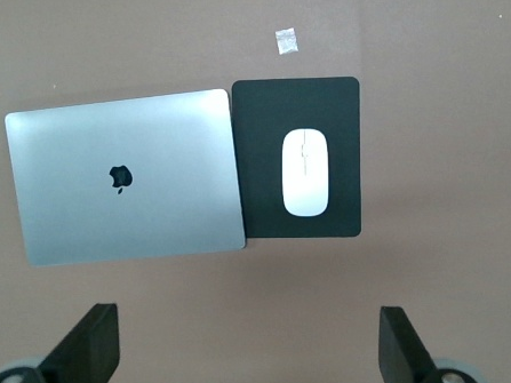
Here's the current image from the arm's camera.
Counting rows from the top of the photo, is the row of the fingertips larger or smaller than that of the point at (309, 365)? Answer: Smaller
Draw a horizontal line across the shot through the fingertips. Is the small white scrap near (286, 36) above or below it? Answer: Above
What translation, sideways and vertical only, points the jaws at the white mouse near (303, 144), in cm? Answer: right 4.2 and up 3.3
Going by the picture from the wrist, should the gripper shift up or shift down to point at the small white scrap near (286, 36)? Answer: up
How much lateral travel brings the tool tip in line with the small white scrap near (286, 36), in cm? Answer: right 2.0
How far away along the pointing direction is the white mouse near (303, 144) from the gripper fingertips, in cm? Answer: 40.4
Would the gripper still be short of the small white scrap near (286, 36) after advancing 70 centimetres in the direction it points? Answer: No
